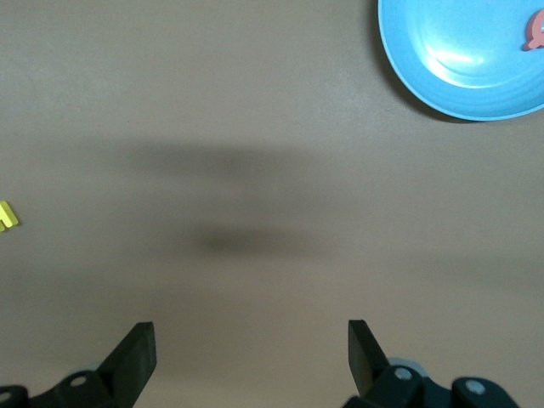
What's the distance to the blue plate at (468,59) from the camera position?
A: 0.135 m B: 0.292 m
B

Compute the depth of the spot at (524,31) in camera coordinates.
A: 0.616 m B: 1.341 m C: 0.283 m
C

Where along the depth axis is the spot at (344,256), counting from the camera?
A: 0.079 m B: 0.130 m C: 0.213 m D: 0.350 m
D

Is it the spot at (525,17) or the spot at (176,293) that's farther from the camera?
A: the spot at (525,17) B: the spot at (176,293)
B

